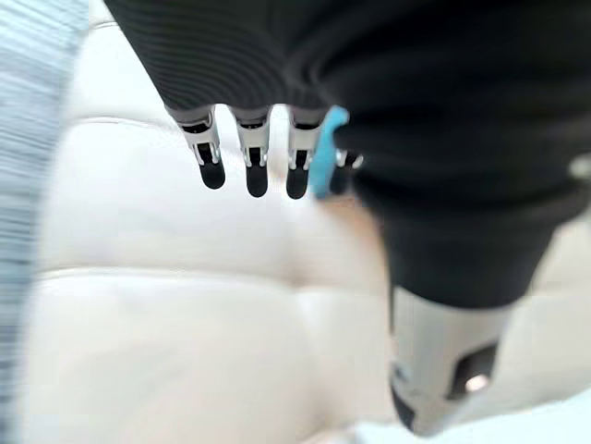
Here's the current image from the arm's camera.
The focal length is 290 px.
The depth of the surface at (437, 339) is 69 mm.
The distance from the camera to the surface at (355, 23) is 49 mm.
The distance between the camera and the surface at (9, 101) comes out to 540 mm.
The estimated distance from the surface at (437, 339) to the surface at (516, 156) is 43 mm.
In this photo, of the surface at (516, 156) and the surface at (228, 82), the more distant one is the surface at (228, 82).
